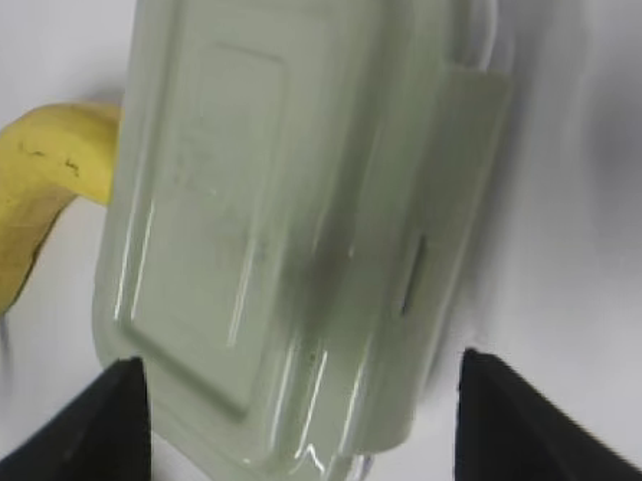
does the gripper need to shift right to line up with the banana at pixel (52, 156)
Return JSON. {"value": false}
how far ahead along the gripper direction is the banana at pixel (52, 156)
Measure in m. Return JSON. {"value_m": 0.156}
